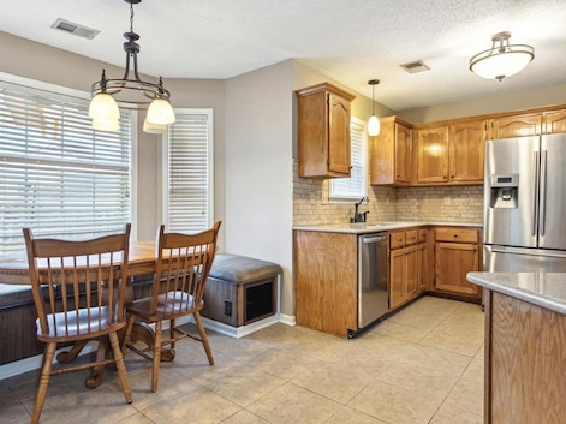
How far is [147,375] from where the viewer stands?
95.5 inches

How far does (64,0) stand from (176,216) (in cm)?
213

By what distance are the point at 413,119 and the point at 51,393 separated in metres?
5.20

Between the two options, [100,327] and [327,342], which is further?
[327,342]

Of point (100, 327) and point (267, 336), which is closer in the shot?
point (100, 327)

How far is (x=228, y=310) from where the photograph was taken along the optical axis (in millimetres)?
3225

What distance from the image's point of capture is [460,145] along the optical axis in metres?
4.69

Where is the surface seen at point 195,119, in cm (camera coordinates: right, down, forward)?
(-97, -102, 389)

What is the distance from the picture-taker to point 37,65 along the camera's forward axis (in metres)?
2.95

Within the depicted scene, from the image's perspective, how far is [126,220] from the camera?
361 centimetres

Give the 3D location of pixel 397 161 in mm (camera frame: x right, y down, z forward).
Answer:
(1461, -652, 4717)

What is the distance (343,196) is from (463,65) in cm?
178

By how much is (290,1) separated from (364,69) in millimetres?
1505

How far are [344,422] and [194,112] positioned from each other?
3.21 m

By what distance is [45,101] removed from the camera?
9.90 ft

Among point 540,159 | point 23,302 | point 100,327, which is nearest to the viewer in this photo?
point 100,327

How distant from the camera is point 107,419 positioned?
1.91 meters

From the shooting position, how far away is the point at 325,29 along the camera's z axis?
2.89m

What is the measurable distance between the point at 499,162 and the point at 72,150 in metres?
4.28

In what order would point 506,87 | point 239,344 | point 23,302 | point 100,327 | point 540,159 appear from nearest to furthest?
point 100,327
point 23,302
point 239,344
point 540,159
point 506,87

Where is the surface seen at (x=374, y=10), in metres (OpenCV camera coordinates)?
(0.65, -1.45, 2.62)

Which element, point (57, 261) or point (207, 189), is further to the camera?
point (207, 189)

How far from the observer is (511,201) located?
3876mm
